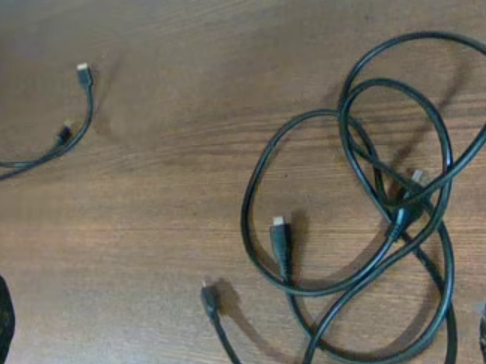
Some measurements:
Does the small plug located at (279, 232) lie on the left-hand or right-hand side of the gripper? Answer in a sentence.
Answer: The lateral correction needed for the small plug located at (279, 232) is to the right.
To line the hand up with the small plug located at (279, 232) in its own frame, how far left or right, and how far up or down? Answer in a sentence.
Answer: It's 0.8 inches to the right and 6.4 inches down in the gripper's frame.
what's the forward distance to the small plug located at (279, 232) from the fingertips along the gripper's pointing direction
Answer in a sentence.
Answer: The gripper's remaining advance to be level with the small plug located at (279, 232) is 9.4 inches.
